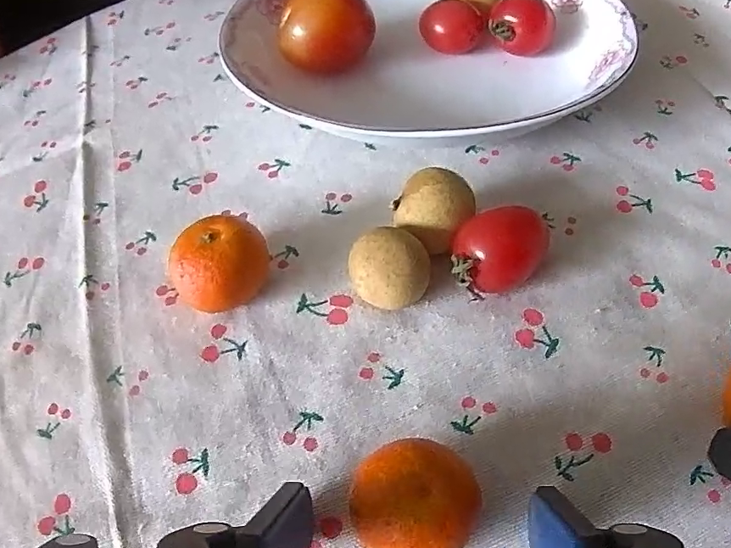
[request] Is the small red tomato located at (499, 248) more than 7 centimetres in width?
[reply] no
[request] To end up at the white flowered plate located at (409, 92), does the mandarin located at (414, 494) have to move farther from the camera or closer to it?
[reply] farther
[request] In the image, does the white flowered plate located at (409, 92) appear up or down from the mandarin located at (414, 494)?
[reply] up
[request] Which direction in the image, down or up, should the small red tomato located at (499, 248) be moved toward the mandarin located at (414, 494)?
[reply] down
